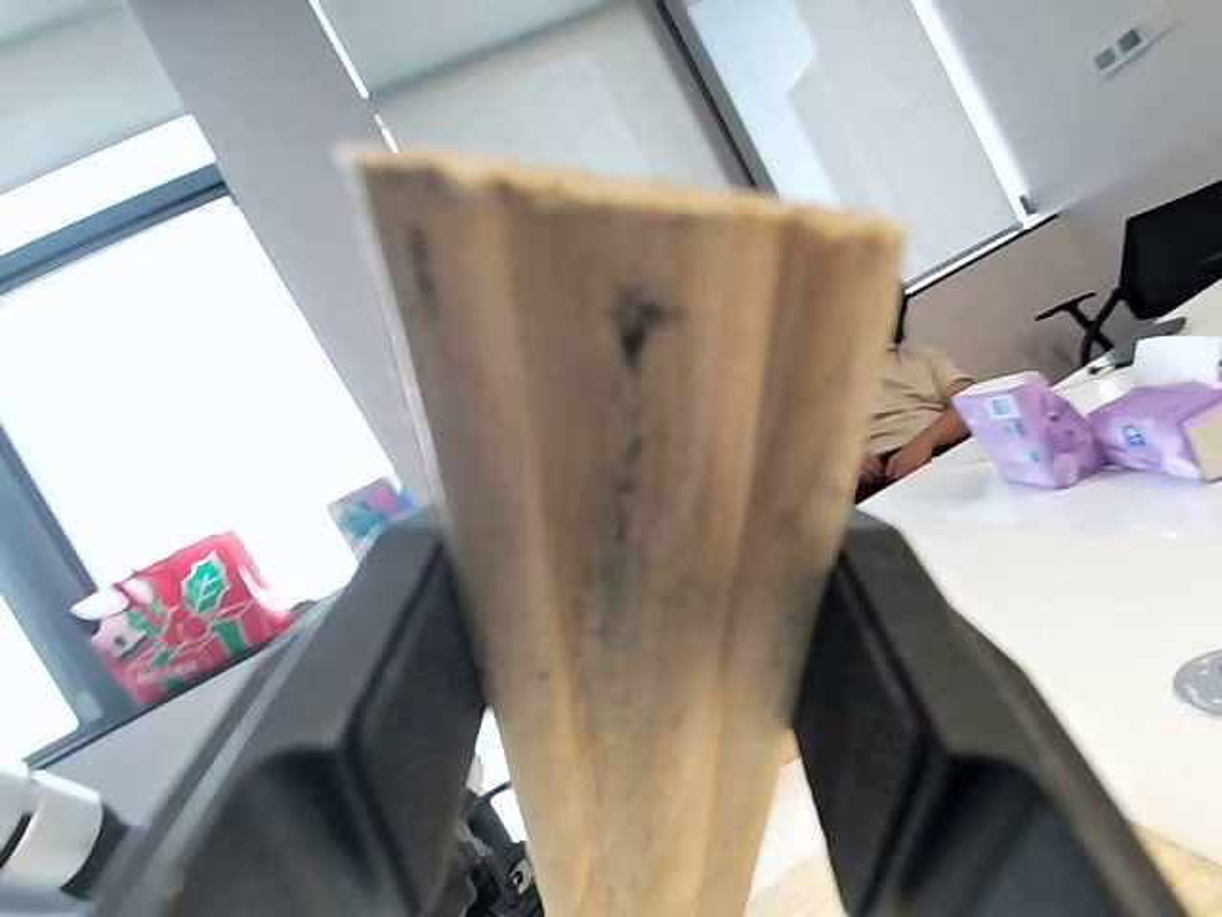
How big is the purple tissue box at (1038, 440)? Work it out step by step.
Physical size ~ 12.9 cm
Edges: (998, 379), (1069, 486)
Size in pixels = sqrt((1069 - 998)**2 + (486 - 379)**2) = 128 px
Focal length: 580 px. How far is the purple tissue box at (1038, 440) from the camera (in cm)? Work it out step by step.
Distance from the camera = focal length * physical size / size in pixels = 580 * 12.9 / 128 = 58.5 cm
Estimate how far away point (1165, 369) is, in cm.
51.5
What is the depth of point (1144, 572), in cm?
41.0
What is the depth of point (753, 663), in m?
0.07
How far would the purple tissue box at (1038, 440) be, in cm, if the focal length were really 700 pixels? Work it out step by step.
Distance from the camera = focal length * physical size / size in pixels = 700 * 12.9 / 128 = 70.5 cm
